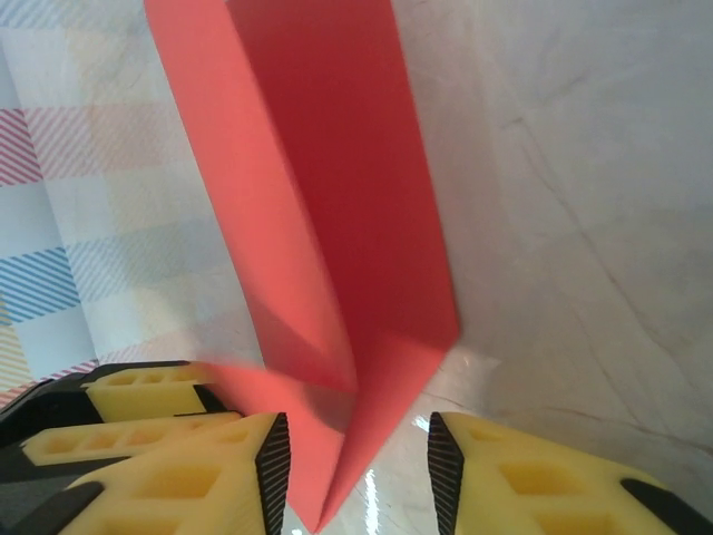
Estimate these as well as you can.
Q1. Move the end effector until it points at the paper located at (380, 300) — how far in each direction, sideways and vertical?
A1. Right by 0.5 centimetres; up by 2.6 centimetres

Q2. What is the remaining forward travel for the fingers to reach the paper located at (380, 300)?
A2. Approx. 1.2 centimetres

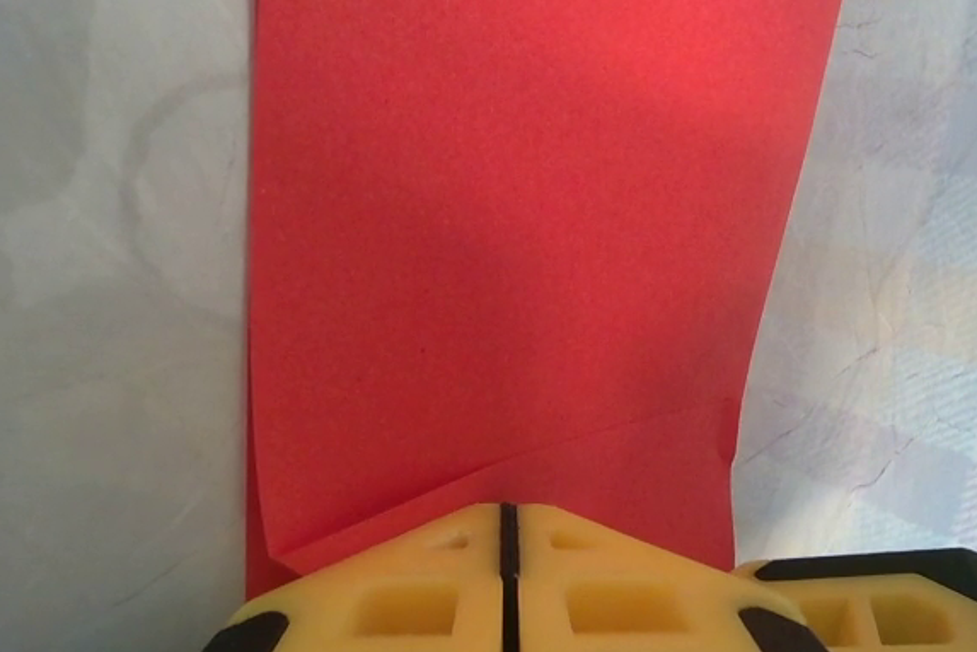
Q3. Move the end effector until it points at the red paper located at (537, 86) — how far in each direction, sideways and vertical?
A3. Right by 0.3 centimetres; up by 5.8 centimetres

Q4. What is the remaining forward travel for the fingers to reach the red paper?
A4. Approx. 1.5 centimetres

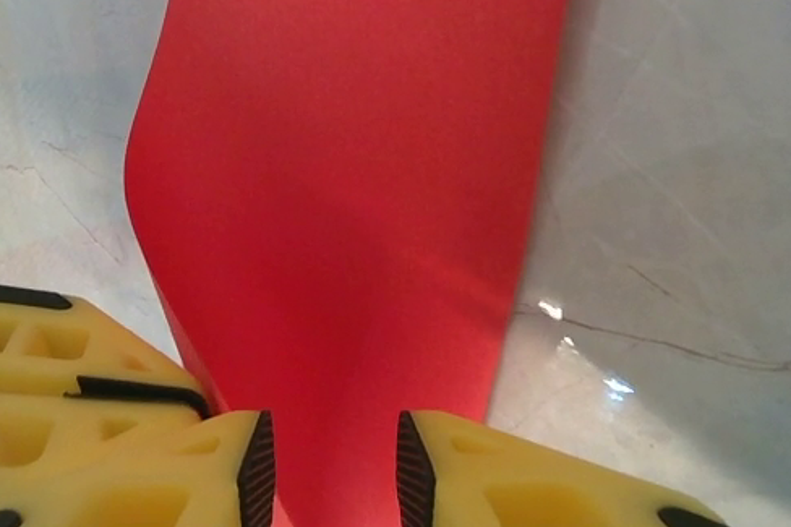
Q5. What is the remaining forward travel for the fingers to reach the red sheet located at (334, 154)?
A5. Approx. 4.9 centimetres

